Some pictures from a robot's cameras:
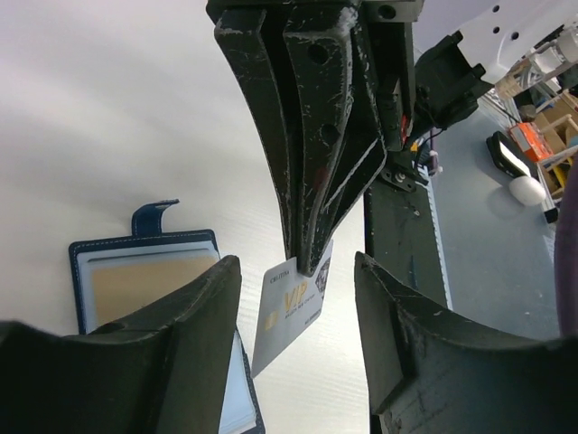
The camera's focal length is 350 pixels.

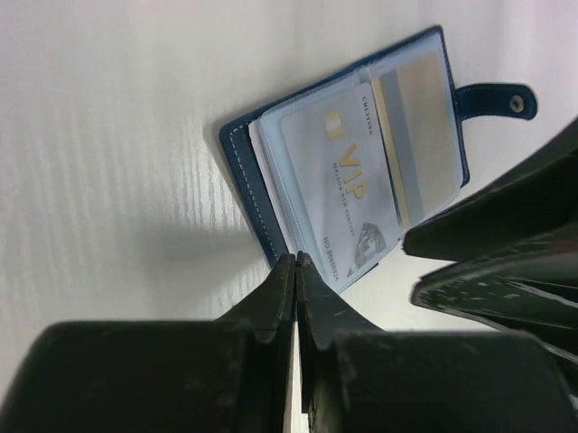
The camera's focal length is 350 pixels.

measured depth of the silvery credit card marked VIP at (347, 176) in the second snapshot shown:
17.8cm
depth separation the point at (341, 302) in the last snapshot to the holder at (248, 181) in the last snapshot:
5.8cm
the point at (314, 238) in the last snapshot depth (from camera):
17.2cm
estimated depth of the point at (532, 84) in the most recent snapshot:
29.0cm
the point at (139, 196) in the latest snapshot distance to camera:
12.8cm
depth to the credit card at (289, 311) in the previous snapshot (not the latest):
18.3cm
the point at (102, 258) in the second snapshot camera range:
12.4cm
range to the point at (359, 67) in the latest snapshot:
17.7cm
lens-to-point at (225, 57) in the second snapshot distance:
13.9cm
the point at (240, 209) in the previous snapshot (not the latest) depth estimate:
32.0cm
